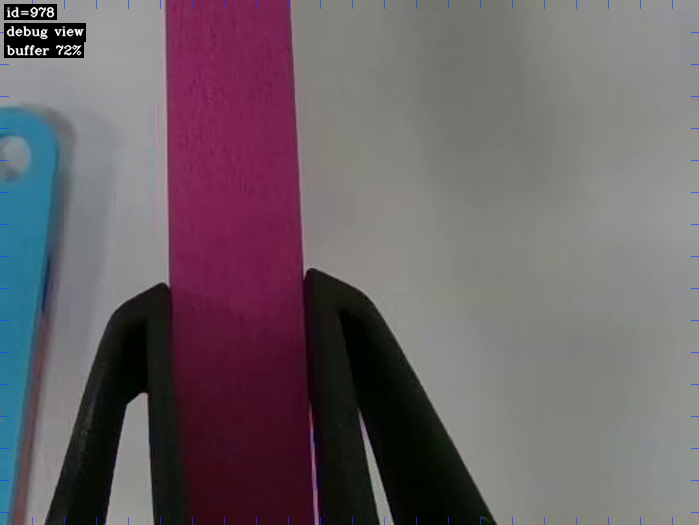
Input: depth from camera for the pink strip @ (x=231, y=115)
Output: 13.2 centimetres.
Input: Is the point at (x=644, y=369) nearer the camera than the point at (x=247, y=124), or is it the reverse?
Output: The point at (x=247, y=124).
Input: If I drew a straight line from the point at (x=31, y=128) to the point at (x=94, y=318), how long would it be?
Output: 3.9 centimetres.
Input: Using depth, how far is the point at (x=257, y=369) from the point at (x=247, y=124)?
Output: 3.5 centimetres.
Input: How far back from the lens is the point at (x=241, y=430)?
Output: 12.2 centimetres.
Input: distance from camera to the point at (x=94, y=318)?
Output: 18.2 centimetres.
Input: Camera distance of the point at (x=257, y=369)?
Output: 12.4 centimetres.
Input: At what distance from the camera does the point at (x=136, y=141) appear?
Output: 18.7 centimetres.
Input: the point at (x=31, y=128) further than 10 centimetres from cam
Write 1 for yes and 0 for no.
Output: 1
